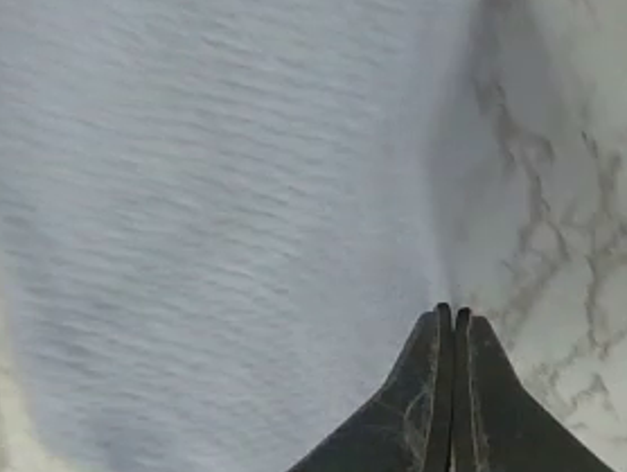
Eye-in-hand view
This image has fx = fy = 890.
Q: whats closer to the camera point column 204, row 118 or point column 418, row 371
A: Point column 418, row 371
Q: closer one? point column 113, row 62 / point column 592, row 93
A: Point column 592, row 93
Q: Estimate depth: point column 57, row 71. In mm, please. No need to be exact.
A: 252mm
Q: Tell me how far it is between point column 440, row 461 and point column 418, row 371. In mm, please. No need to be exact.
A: 29mm
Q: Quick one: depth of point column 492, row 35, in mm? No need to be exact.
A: 198mm
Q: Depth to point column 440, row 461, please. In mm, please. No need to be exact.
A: 87mm
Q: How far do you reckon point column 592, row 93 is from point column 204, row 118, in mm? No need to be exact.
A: 100mm
